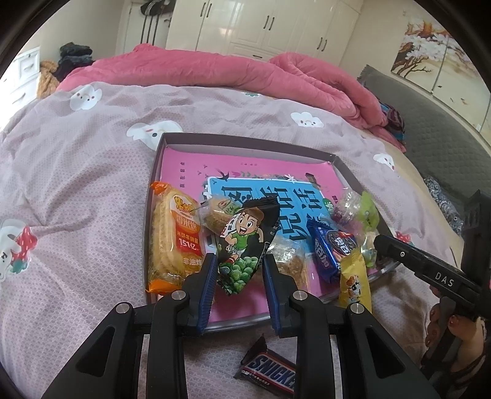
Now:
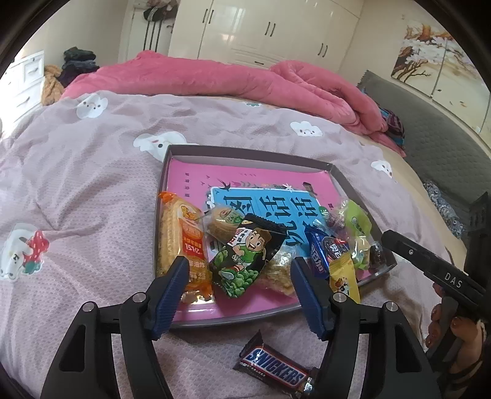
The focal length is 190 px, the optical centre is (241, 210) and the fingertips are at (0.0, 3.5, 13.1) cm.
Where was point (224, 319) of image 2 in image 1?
[223, 324]
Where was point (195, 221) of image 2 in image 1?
[191, 212]
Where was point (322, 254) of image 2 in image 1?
[327, 249]
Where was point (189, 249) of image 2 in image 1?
[184, 245]
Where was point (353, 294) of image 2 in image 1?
[365, 293]
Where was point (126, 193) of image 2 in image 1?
[116, 184]
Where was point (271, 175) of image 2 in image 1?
[273, 165]
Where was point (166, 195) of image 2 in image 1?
[159, 186]
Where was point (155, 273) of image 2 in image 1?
[146, 272]
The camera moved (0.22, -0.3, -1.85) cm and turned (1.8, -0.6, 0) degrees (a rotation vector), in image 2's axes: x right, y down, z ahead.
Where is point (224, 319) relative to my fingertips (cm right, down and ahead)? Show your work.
Match in image 1: (223, 324)
Lens distortion: noticeable, but triangulation still works here
Corrected for the turn = (223, 324) rotated by (-1.8, 0.6, 0) degrees = (225, 332)
Disparity in y = 332 - 319 = 13 px
Pixels from centre = 332 - 210 = 122 px
Depth = (focal length * move down - pixels from centre * move ahead) / disparity = (190 * (-0.3) - 122 * (-1.85)) / 13 = (-57 - (-225.7)) / 13 = 168.7 / 13 = 13.0 cm
Right of the camera: about -1.3 cm
Down from the camera: about 8.5 cm
Offset = (right, down, depth) - fingertips = (-1.3, 8.5, 13.0) - (0.0, 3.5, 13.1) = (-1.3, 5.0, -0.1) cm
Between the fingers? no
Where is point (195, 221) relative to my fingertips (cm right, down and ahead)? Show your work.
Match in image 1: (191, 212)
Lens distortion: small
Corrected for the turn = (191, 212) rotated by (-1.8, 0.6, 0) degrees = (193, 218)
Disparity in y = 218 - 221 = -3 px, too small to triangulate
Depth: about 18.0 cm
Right of the camera = (x - centre x) * depth / focal length = (195 - 241) * 18.0 / 190 = -4.4 cm
Down from the camera = (y - centre y) * depth / focal length = (221 - 210) * 18.0 / 190 = 1.0 cm
Offset = (right, down, depth) - fingertips = (-4.4, 1.0, 18.0) - (0.0, 3.5, 13.1) = (-4.4, -2.5, 4.9) cm
Between the fingers? no
